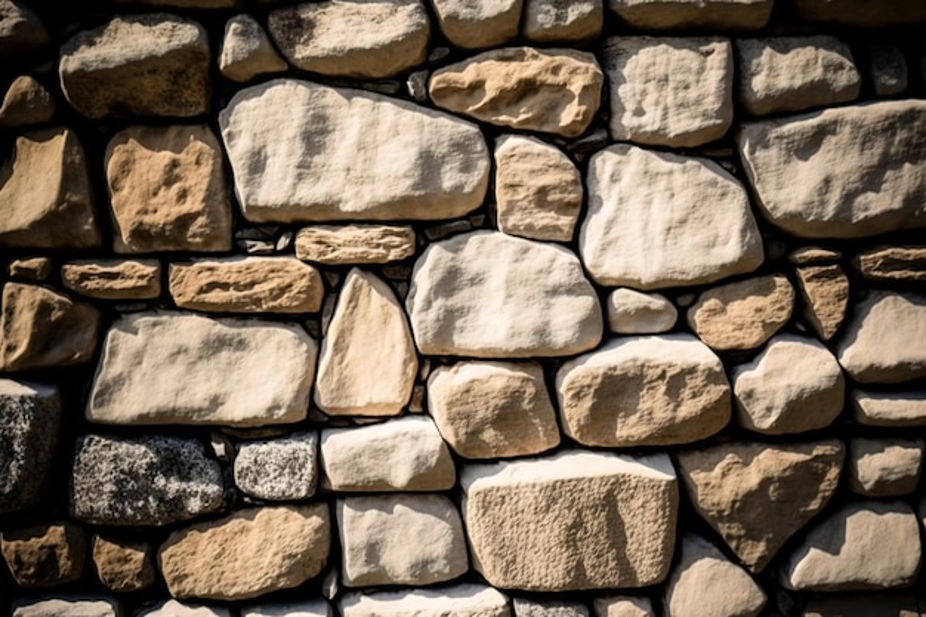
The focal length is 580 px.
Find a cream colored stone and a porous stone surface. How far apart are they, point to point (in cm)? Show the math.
Cream colored stone: at (522, 89), depth ≈ 88.8 cm
Porous stone surface: at (198, 385), depth ≈ 91.1 cm
Gap in the image plane ≈ 67.9 cm
Depth gap = 91.1 − 88.8 = 2.3 cm
Distance = √(gap in the image plane² + depth gap²) = √(67.9² + 2.3²) = 67.9 cm
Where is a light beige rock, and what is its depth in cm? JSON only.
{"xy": [349, 157], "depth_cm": 89.2}
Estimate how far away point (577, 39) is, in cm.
89.1
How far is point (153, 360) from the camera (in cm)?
91.6
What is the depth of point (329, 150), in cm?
89.4
